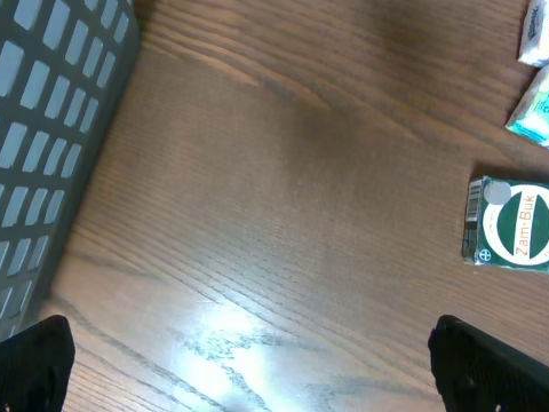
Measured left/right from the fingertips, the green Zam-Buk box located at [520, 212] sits 7.5 in right.
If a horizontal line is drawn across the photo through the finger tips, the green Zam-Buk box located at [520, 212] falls above it.
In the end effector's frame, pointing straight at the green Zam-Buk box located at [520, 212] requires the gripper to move down.
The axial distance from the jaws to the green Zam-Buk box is 6.2 in.
